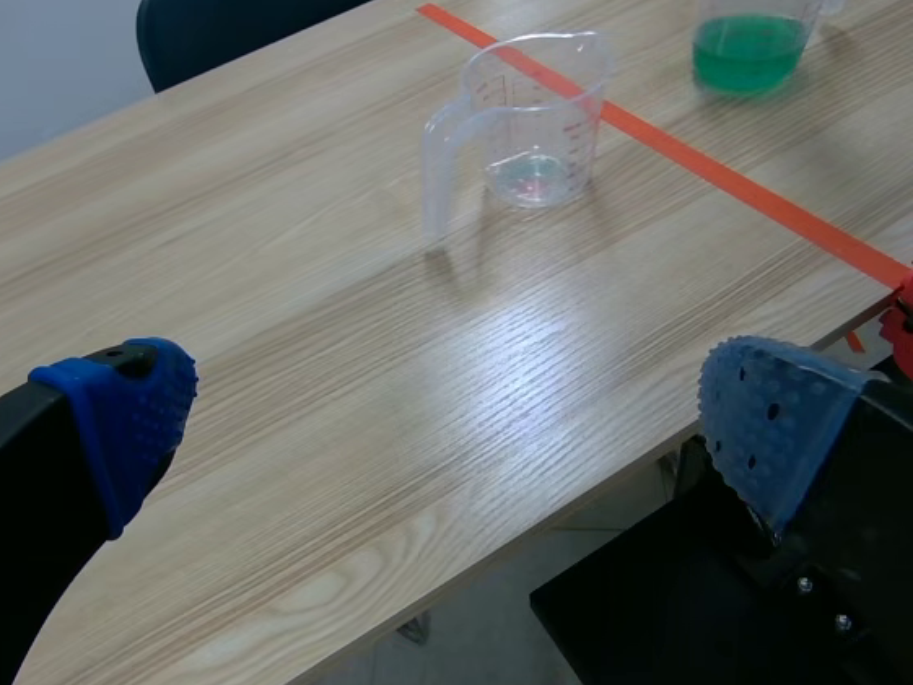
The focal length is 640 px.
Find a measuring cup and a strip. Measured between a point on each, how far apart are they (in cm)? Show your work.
Measuring cup: pixel (528, 158), depth ≈ 40.6 cm
Strip: pixel (824, 235), depth ≈ 37.9 cm
Offset across the image ≈ 18.0 cm
Depth offset = 40.6 - 37.9 = 2.7 cm
Distance = sqrt(offset across the image^2 + depth offset^2) = sqrt(18.0^2 + 2.7^2) = 18.2 cm
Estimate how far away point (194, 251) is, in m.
0.480
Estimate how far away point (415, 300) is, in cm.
40.7
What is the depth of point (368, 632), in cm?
28.5
